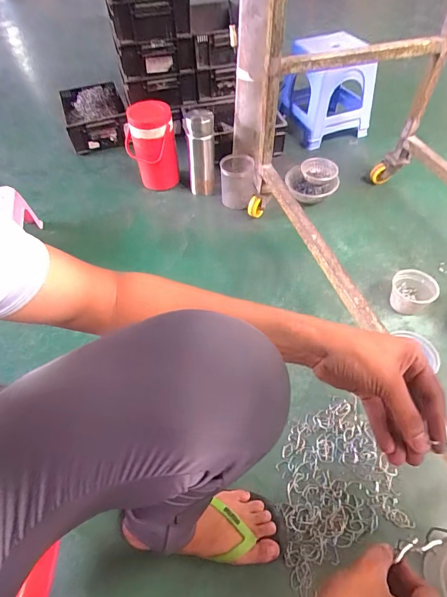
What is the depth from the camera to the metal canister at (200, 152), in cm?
114.4
